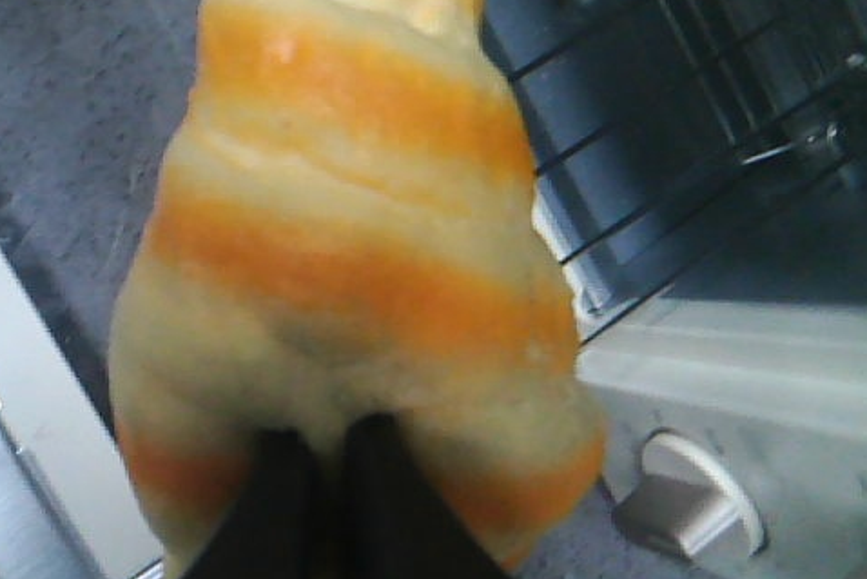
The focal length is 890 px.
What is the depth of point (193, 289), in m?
0.119
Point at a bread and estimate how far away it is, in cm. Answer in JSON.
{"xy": [340, 265], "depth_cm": 11.2}
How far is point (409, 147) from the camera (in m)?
0.118
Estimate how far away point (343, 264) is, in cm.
11.2
